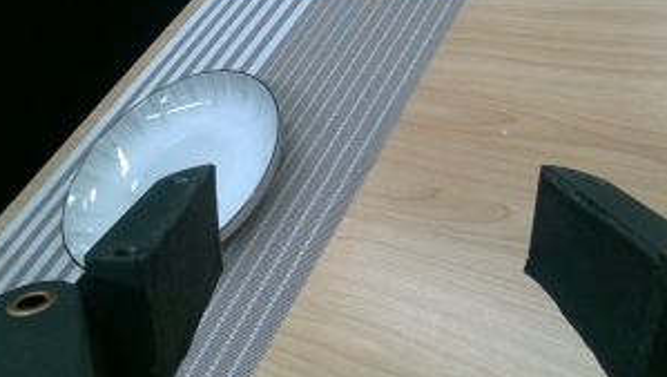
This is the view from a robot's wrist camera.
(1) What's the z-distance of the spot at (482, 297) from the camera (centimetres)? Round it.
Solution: It's 24 cm away.
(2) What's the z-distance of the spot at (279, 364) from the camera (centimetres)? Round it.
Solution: It's 26 cm away.
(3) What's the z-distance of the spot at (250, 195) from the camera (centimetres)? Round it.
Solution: It's 30 cm away.
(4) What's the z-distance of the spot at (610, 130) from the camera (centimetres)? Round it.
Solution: It's 26 cm away.
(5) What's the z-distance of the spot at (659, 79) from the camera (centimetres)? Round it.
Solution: It's 27 cm away.
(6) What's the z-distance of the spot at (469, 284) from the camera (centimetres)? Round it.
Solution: It's 25 cm away.
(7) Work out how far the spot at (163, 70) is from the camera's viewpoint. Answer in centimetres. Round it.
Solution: It's roughly 48 cm from the lens.
